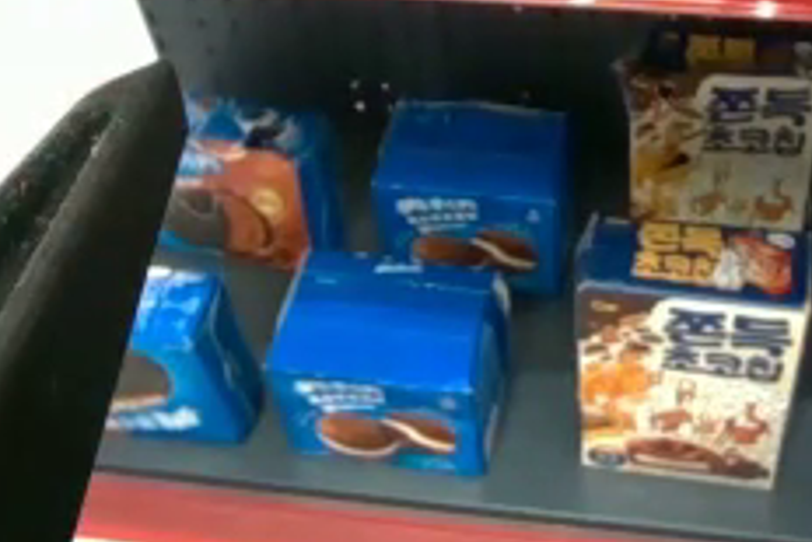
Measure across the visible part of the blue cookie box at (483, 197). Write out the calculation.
Physical span ≈ 10.9 cm
Opposite edges: (372, 197), (565, 197)
Span in the image = 565 - 372 = 193 px
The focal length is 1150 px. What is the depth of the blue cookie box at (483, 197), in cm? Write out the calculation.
Depth = focal length × physical span / span in the image = 1150 × 10.9 / 193 = 64.9 cm
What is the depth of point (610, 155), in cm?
75.4
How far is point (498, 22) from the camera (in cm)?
74.8
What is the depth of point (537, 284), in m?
0.676
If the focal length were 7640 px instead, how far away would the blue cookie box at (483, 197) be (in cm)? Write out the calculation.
Depth = focal length × physical span / span in the image = 7640 × 10.9 / 193 = 431.5 cm
